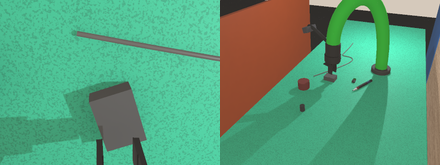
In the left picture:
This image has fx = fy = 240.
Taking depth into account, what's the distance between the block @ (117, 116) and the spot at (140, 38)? 6.7 centimeters
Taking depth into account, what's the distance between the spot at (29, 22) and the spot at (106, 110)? 9.3 centimeters
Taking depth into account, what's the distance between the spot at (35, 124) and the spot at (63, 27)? 9.2 centimeters
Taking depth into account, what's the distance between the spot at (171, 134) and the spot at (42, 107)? 12.2 centimeters
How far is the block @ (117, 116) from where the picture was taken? 19.9 centimeters
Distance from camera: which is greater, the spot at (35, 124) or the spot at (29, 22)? The spot at (35, 124)
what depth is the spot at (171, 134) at 23.1 centimeters
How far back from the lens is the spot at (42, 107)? 21.2 centimeters
